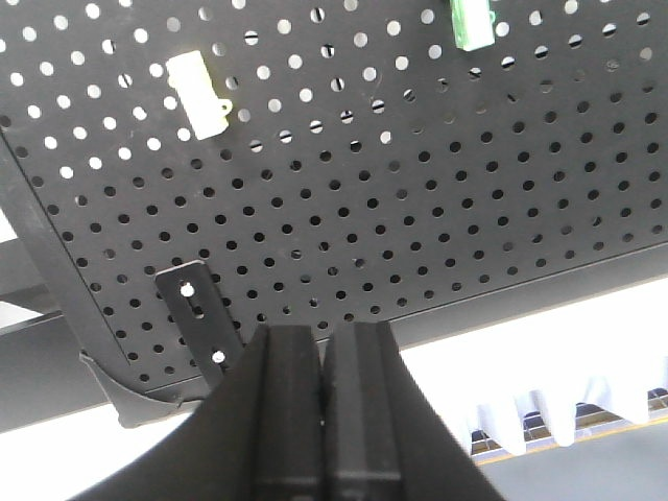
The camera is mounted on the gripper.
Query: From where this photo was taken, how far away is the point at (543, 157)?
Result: It's about 26.5 cm away.
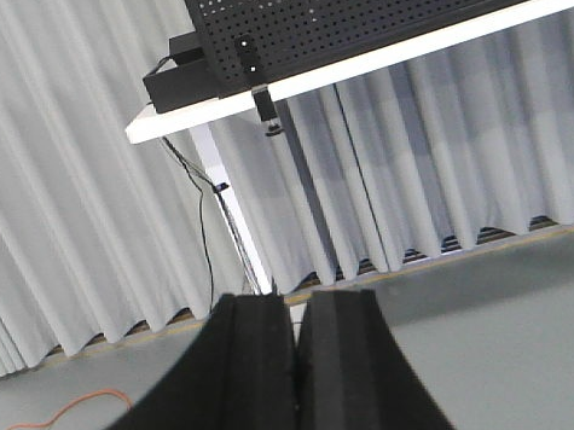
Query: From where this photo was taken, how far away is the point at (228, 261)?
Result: It's about 199.5 cm away.
